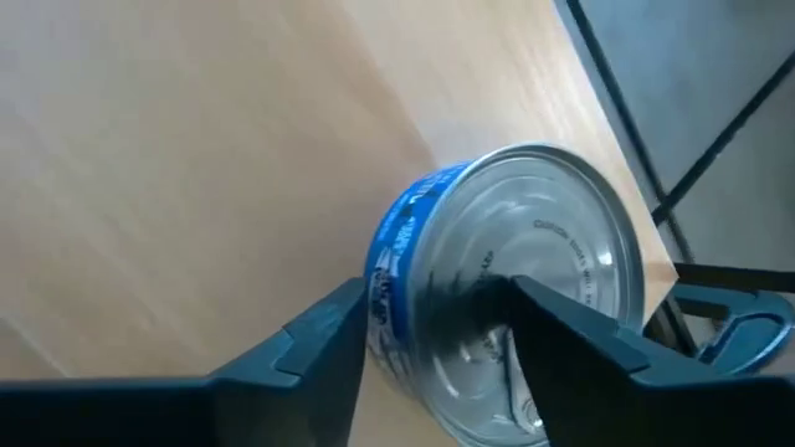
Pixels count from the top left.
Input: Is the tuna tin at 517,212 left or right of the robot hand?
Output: right
